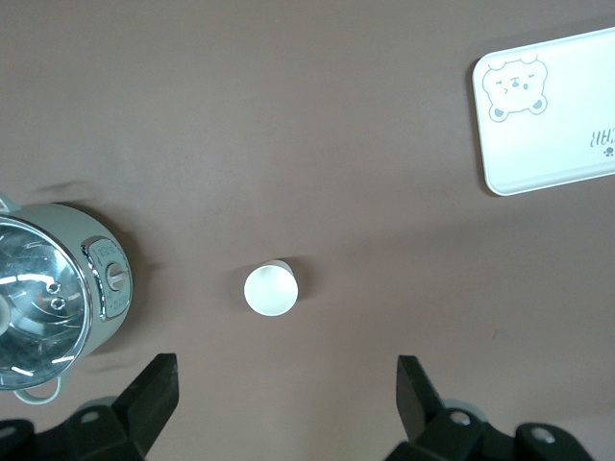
Does reaching the cup seen at 270,288 mean moving the hand left or right?
Answer:
Left, that's it.
Forward gap along the gripper's axis between gripper tips and the cup seen at 270,288, in centimeters?
Answer:
Approximately 36.5 centimetres.
